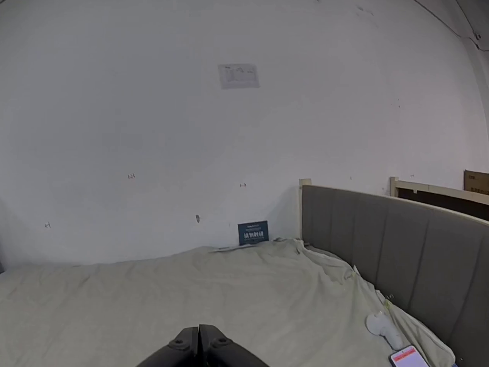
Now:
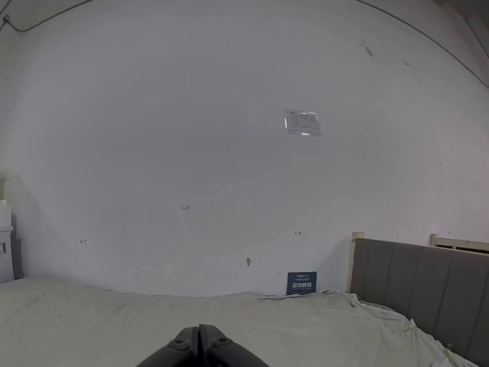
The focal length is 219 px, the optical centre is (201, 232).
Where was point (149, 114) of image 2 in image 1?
[86, 92]
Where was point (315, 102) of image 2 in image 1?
[252, 53]
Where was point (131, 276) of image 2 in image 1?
[94, 248]
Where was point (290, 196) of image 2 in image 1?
[231, 150]
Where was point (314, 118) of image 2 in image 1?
[252, 69]
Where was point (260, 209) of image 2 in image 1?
[202, 167]
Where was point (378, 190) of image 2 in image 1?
[326, 135]
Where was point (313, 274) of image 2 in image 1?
[264, 223]
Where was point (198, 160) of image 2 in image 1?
[137, 129]
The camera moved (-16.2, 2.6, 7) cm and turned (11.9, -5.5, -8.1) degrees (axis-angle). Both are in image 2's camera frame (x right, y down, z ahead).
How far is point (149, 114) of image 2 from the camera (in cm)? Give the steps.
Same point in image 1: (86, 92)
Lens distortion: too large to triangulate
Depth by eye ≈ 116.8 cm
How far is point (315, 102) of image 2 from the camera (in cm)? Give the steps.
Same point in image 1: (252, 53)
Lens distortion: too large to triangulate
Depth by eye ≈ 107.0 cm
